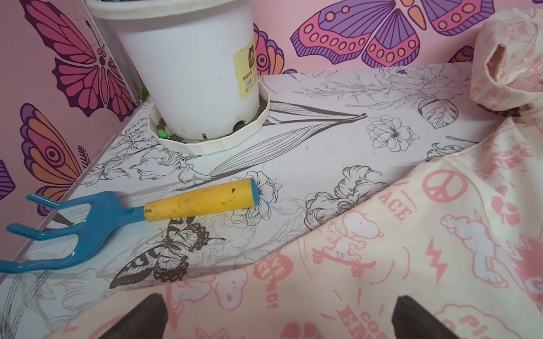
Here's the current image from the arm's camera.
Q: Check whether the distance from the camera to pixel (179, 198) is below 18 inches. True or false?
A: True.
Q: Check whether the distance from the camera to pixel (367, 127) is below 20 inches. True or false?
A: True.
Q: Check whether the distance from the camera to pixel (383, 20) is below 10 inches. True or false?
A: False.
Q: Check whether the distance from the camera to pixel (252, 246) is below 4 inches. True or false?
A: False.
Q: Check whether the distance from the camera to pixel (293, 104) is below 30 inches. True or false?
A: True.
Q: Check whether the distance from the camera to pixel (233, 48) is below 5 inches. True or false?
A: False.
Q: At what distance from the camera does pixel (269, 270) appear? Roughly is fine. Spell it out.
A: Seven inches.
